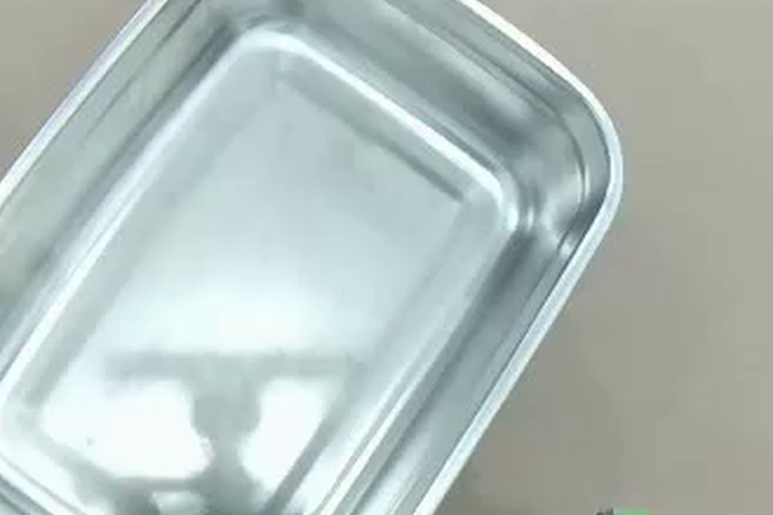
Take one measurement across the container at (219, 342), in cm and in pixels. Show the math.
Actual size: about 13.5 cm
Opposite edges: (27, 151), (472, 450)
Apparent size = sqrt((472 - 27)^2 + (450 - 151)^2) = 536 px
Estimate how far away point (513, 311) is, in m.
0.249
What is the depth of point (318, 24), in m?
0.259
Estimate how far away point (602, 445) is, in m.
0.268
